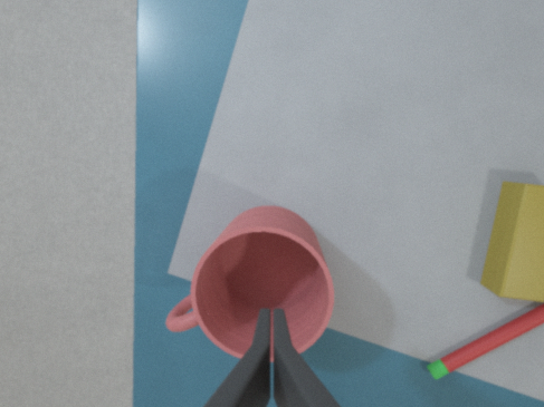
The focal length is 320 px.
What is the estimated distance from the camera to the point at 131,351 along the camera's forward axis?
1.058 meters

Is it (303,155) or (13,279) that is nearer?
(303,155)

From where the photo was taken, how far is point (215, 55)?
255 mm

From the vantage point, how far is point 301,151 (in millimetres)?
263

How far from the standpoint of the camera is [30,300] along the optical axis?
1048mm

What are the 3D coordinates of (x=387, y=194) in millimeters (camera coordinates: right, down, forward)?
(95, -8, 265)

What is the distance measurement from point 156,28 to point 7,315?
4.061ft

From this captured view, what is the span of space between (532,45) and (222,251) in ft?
0.950

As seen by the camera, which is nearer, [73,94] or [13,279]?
[73,94]

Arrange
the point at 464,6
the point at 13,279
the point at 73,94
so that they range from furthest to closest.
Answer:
1. the point at 13,279
2. the point at 73,94
3. the point at 464,6

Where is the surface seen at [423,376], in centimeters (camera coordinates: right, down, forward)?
(13.6, 15.5, 28.8)

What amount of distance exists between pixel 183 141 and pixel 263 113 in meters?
0.070

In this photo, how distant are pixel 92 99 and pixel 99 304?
2.115 feet

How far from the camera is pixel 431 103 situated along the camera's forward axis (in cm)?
25.2

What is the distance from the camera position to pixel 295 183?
0.876ft

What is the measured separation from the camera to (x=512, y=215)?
24.2cm

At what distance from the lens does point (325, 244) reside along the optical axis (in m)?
0.274
